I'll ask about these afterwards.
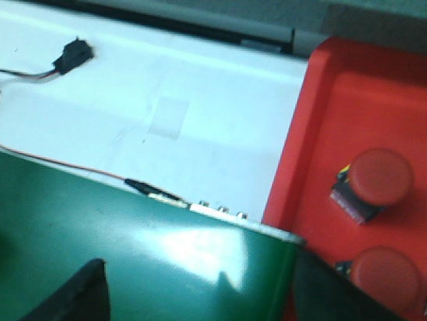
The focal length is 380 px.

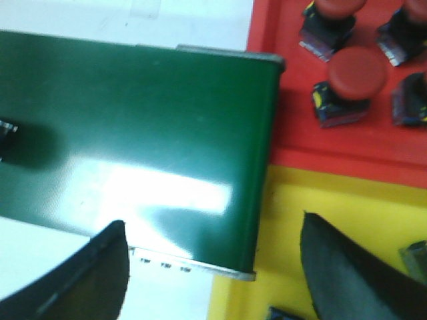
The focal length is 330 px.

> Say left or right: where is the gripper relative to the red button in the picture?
Left
